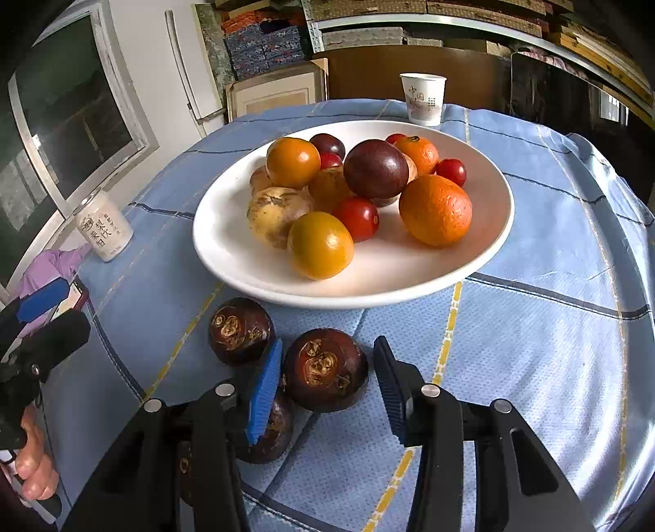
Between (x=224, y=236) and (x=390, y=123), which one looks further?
(x=390, y=123)

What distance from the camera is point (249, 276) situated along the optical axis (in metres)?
0.147

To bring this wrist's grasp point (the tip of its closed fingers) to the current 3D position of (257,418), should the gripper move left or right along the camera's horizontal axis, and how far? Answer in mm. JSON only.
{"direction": "left", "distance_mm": 25}

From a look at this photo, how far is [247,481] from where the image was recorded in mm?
93

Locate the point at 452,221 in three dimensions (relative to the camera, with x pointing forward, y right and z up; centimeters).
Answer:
(12.8, 7.0, 3.3)

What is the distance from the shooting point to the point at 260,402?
0.078 m

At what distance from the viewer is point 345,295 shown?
138 mm

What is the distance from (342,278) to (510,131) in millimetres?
425

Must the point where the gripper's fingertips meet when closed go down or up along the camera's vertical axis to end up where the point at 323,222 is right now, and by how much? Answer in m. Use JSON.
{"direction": "up", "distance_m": 0.066}

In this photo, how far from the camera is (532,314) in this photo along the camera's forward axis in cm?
12.0

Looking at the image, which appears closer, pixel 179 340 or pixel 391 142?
pixel 179 340

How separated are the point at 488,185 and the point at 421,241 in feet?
0.287

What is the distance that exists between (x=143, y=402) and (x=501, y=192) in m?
0.299

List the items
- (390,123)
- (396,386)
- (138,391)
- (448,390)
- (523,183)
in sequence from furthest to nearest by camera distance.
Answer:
(390,123) → (523,183) → (138,391) → (448,390) → (396,386)

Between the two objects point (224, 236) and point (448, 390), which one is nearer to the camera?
point (448, 390)

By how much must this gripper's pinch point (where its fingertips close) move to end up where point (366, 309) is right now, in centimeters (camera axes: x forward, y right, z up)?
(1.6, 2.1, 1.9)

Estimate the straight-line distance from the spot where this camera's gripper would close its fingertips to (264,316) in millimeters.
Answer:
40

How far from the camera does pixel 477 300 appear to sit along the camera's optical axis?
134 millimetres

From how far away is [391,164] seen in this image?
13.1cm

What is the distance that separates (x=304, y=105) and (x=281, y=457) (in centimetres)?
63.2

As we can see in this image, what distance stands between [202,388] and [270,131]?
433 mm

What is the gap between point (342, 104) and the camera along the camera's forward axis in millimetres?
437

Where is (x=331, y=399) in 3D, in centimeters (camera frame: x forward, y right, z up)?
(10.1, 0.1, -5.2)

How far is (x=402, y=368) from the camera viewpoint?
9.1 centimetres

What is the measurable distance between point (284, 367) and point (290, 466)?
5.2cm

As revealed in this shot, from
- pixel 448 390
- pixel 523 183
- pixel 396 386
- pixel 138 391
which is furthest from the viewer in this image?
pixel 523 183

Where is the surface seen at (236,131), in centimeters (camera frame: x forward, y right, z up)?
(45.2, -20.0, 32.0)
